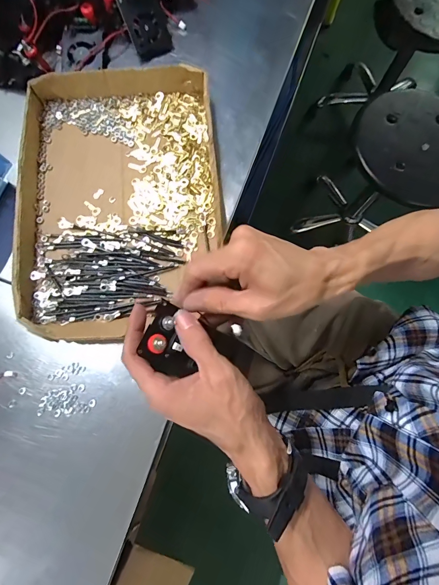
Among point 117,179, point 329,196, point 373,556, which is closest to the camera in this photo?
point 373,556

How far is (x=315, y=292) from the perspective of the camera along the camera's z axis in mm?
259

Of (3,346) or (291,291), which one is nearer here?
(291,291)

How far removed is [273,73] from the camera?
1.442ft

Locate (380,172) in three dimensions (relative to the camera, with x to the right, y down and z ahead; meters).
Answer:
(0.380, -0.283, 0.739)

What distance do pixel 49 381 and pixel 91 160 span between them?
273 mm

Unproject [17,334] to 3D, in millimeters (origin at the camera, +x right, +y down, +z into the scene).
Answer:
(-227, 47, 351)

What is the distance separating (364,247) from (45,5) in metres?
0.515

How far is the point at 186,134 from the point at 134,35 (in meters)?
0.168

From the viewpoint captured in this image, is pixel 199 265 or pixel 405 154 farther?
pixel 405 154

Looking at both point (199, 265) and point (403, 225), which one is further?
point (403, 225)

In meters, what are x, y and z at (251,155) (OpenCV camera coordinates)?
(0.042, -0.182, 0.413)

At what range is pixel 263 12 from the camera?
0.466m

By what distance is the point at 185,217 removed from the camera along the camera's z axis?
38.0 cm

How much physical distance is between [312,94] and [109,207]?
1.452 meters

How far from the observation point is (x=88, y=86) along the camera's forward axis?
408mm

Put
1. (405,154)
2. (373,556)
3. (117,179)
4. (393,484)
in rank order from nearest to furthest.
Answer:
1. (373,556)
2. (393,484)
3. (117,179)
4. (405,154)

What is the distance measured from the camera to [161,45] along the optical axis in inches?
17.32

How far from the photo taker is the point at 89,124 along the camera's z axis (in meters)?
0.407

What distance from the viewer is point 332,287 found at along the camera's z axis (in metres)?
0.268

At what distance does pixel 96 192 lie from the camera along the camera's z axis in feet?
1.267

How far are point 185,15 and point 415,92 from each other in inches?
25.96

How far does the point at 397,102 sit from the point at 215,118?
62.2cm
